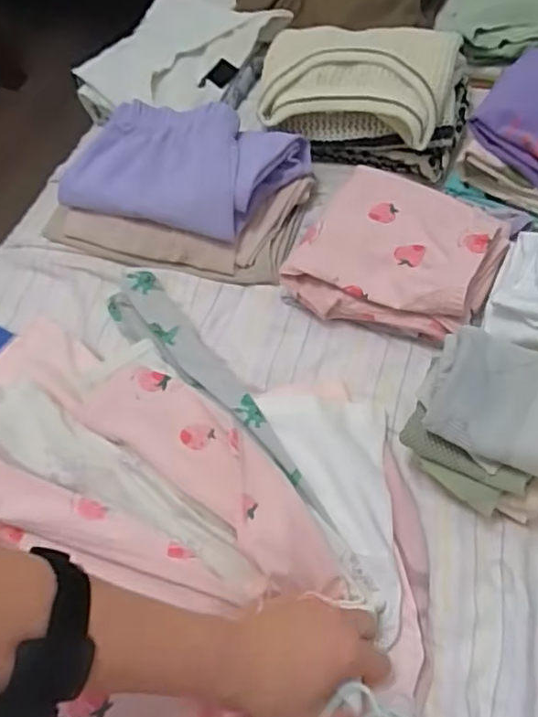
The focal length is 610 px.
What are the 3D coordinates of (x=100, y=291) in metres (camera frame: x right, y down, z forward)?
(-0.163, -0.065, 0.634)

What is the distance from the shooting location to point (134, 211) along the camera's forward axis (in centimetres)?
62.0

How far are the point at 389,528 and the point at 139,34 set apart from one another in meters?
0.666

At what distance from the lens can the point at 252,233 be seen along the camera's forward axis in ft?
1.996

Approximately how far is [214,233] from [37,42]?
117.8 cm

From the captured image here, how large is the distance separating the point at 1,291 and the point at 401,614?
508 millimetres

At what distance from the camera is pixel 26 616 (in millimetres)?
291

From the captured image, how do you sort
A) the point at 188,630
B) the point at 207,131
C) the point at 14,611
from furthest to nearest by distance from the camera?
the point at 207,131 → the point at 188,630 → the point at 14,611

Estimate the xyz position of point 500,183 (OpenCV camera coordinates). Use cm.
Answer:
(23.1, -17.4, 58.3)

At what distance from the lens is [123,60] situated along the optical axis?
0.757 m

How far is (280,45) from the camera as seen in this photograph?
70.1cm

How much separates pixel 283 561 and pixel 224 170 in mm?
384

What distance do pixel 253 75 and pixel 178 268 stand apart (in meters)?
0.290

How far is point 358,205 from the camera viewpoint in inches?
23.63

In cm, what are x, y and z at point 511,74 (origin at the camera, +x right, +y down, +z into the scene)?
(25.0, -29.0, 60.0)

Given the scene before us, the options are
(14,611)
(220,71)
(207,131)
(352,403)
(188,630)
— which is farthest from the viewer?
(220,71)

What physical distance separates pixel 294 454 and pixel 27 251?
1.264ft

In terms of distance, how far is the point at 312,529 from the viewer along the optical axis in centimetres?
44.8

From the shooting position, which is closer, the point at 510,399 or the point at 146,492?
the point at 510,399

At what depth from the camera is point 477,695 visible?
0.412m

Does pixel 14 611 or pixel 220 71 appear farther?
pixel 220 71

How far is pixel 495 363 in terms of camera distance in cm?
43.4

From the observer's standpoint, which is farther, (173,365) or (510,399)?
(173,365)
